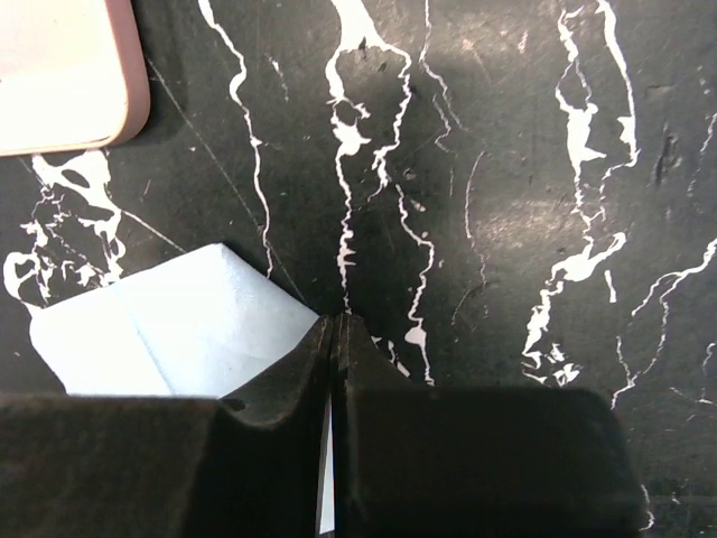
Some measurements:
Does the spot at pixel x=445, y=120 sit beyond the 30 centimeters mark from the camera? no
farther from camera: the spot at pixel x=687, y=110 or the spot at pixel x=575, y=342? the spot at pixel x=575, y=342
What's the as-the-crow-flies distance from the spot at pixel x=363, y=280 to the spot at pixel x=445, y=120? 5.6 centimeters
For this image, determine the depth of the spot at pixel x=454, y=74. 12.1 centimeters
